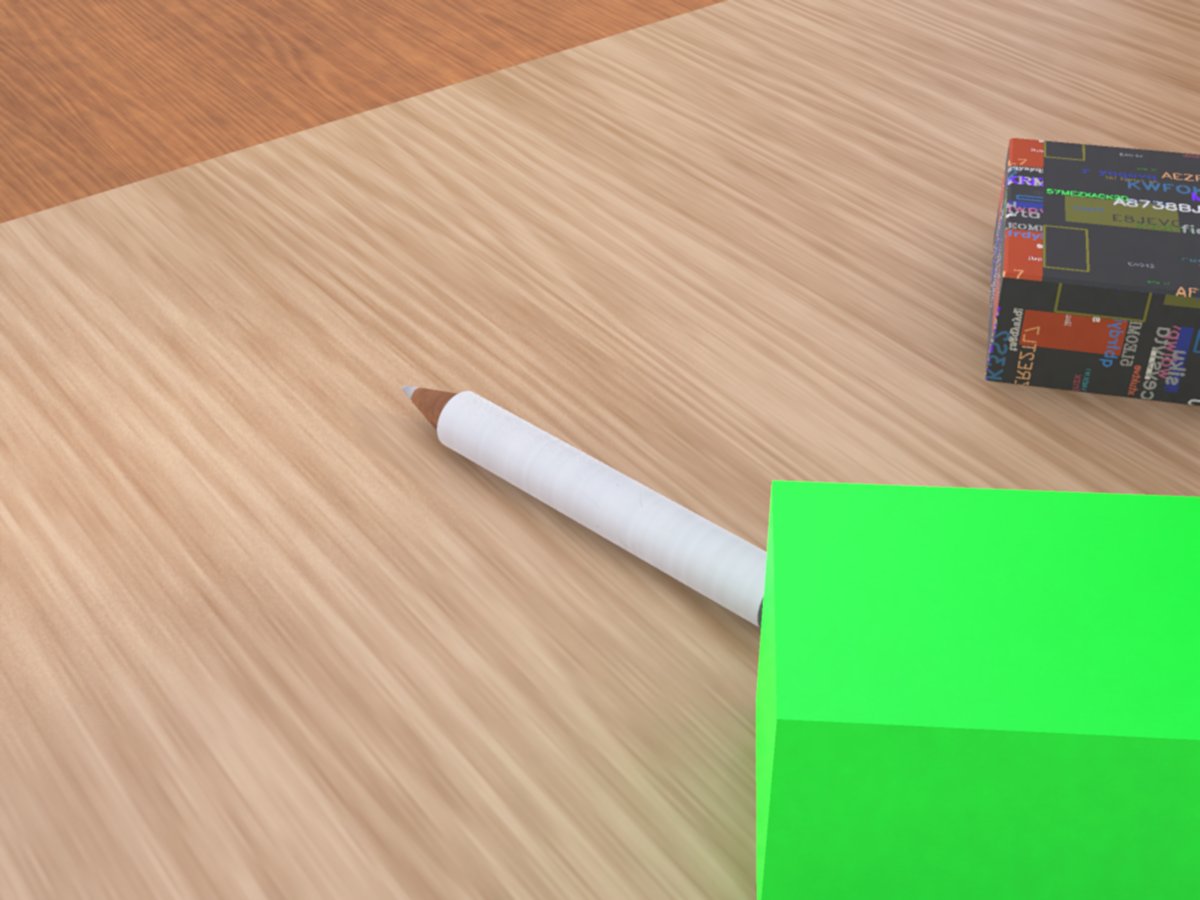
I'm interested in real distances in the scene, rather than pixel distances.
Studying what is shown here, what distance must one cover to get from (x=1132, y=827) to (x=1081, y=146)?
22.3 centimetres

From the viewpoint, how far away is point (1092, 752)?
0.670 ft

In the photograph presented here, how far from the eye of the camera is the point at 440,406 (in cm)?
33.3

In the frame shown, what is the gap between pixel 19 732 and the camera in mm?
274

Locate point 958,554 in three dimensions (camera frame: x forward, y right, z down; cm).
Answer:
(23.1, 5.5, 1.6)

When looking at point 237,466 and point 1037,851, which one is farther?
point 237,466

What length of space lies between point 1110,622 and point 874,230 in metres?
0.213

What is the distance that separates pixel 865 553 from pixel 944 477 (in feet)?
0.340

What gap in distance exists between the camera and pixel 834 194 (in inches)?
16.95

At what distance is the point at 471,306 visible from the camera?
0.386m

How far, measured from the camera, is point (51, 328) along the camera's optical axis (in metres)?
0.380

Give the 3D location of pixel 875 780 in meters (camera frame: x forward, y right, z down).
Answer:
(0.211, 0.038, 0.046)

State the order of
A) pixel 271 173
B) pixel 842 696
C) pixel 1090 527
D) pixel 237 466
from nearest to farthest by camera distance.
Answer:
pixel 842 696
pixel 1090 527
pixel 237 466
pixel 271 173

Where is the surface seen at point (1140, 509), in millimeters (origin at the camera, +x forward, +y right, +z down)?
(239, 85, 9)

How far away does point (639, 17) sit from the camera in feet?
8.300

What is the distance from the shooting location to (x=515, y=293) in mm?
391

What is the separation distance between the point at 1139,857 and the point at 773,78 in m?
0.330

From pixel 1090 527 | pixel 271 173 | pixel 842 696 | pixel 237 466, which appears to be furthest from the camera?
pixel 271 173

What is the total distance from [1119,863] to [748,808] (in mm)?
64

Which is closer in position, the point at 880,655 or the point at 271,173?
the point at 880,655

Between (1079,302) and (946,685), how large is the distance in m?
0.156

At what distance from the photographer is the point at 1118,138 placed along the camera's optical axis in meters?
0.456
